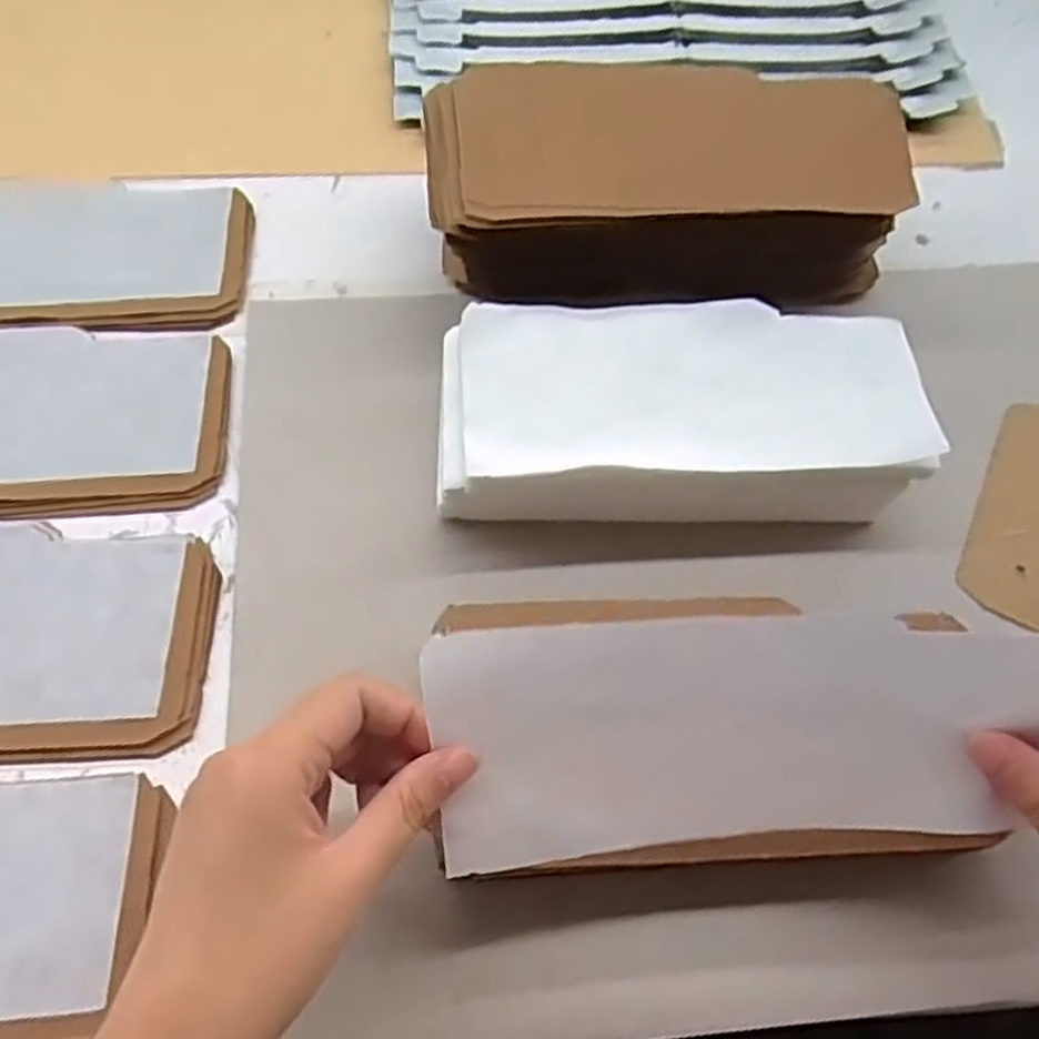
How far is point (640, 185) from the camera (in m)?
0.411
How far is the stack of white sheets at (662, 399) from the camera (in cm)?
40.8
